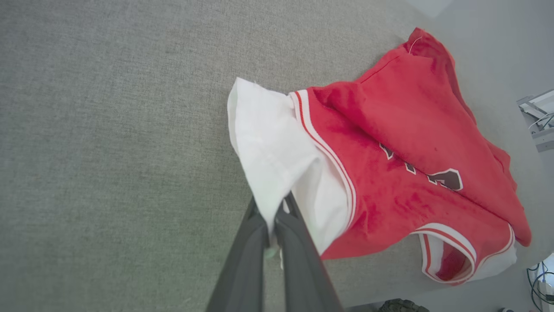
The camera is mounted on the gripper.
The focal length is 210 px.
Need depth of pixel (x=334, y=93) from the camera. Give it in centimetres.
18.1 cm
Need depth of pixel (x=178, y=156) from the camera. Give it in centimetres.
14.8 cm
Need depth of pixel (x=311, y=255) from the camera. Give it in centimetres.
6.4 cm
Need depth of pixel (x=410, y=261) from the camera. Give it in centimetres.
22.1 cm
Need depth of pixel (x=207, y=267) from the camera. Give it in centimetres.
14.7 cm
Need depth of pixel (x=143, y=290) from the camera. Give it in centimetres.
13.2 cm
